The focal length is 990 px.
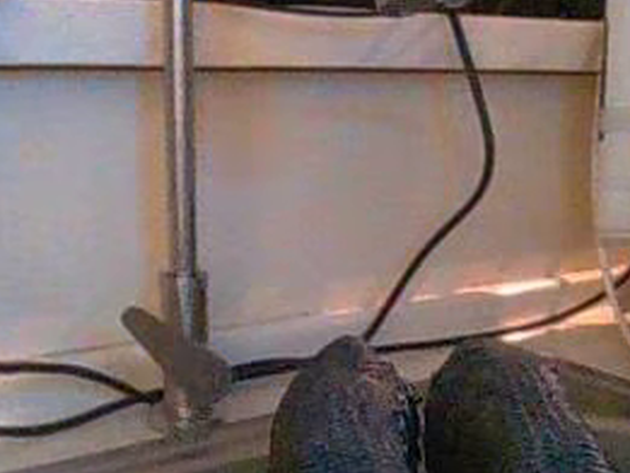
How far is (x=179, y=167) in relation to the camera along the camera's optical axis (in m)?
0.526

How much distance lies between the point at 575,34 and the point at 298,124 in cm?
23.1

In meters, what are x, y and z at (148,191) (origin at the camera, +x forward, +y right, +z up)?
(0.566, -0.095, 0.024)

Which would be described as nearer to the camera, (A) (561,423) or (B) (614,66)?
(A) (561,423)

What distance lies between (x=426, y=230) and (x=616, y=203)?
13.3cm

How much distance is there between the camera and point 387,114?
66.8cm

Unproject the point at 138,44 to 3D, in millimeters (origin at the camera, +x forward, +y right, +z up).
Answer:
(534, -93, 101)

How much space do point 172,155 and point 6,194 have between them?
0.090m

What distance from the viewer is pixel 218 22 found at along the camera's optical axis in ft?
1.820

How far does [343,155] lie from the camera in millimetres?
653

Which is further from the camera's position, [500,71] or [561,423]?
[500,71]

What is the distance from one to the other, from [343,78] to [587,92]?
0.725 ft

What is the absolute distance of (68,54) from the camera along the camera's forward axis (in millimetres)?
516

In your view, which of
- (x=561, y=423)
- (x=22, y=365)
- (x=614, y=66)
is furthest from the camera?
(x=614, y=66)

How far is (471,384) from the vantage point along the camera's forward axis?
0.089 metres

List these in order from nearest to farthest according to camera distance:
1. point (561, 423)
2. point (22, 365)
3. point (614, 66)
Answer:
1. point (561, 423)
2. point (22, 365)
3. point (614, 66)

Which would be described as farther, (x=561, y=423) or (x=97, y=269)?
(x=97, y=269)

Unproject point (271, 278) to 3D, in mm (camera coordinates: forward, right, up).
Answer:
(636, -27, -29)

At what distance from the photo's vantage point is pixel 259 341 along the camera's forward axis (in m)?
0.631

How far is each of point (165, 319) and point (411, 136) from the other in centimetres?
23.7

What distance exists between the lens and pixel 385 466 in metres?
0.072

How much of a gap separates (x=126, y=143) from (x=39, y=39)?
0.075 metres

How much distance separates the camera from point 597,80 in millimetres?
754
